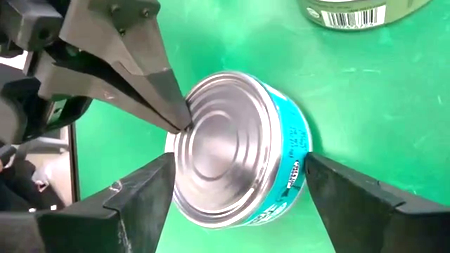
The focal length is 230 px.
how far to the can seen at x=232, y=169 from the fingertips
The can seen at x=232, y=169 is 0.007 m away.
